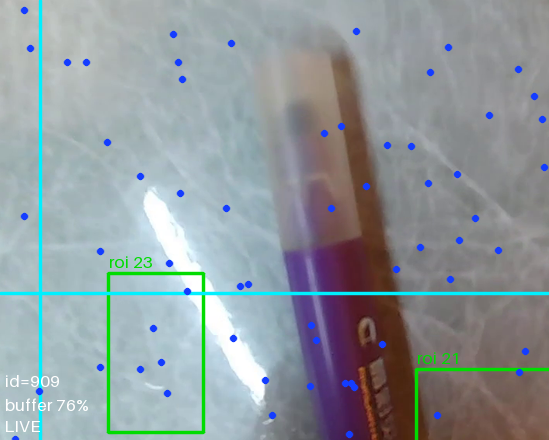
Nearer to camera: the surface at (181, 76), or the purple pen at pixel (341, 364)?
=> purple pen at pixel (341, 364)
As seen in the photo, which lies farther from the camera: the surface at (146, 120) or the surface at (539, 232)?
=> surface at (146, 120)
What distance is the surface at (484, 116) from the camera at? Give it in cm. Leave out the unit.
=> 9.6
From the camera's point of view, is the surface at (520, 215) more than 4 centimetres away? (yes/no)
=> yes
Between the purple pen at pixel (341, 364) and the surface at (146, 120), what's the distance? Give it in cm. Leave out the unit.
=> 6.8
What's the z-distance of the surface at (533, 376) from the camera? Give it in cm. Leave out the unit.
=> 9.3
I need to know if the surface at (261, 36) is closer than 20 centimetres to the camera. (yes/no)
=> yes
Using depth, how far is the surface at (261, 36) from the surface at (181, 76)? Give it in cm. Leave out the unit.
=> 2.0
